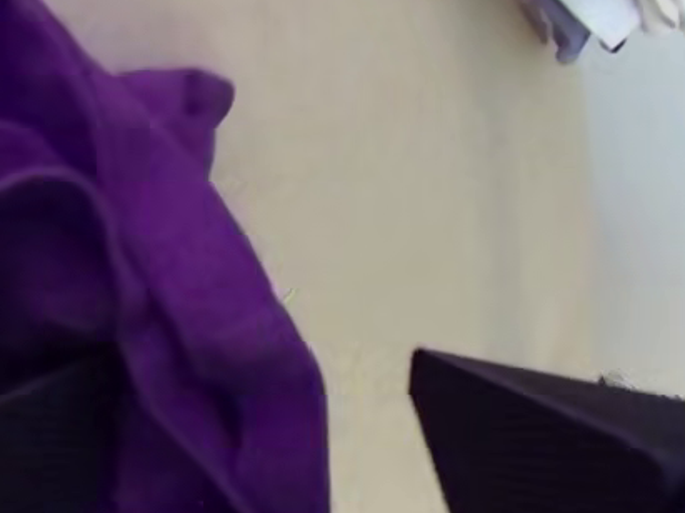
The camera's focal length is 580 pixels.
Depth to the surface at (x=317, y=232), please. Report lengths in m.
0.275 m
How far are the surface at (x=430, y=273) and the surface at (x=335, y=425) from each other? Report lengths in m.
0.112 m
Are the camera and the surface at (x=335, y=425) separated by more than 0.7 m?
no
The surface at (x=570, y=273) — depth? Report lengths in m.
0.561 m
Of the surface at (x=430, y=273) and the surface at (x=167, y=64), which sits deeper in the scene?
the surface at (x=430, y=273)
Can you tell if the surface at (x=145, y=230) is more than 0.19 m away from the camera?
no
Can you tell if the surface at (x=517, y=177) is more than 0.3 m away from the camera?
yes
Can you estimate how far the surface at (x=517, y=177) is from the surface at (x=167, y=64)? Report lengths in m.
0.315 m
